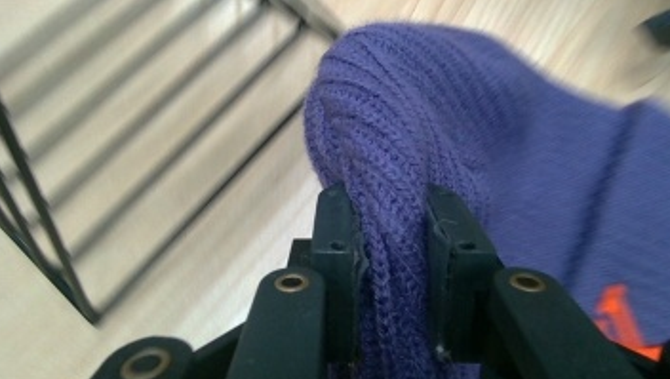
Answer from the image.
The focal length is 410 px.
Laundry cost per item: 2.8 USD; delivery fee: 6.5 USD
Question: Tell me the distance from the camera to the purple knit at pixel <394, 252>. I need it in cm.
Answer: 9.1 cm

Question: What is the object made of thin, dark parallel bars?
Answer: A black wire rack

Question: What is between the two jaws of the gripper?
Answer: A fold of purple knit fabric is between the gripper's jaws.

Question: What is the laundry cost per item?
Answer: 2.8 USD

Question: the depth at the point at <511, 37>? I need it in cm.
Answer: 23.5 cm

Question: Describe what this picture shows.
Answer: A black gripper is pinching a fold of purple ribbed knit fabric above a pale wood-look surface, with a black wire rack nearby.

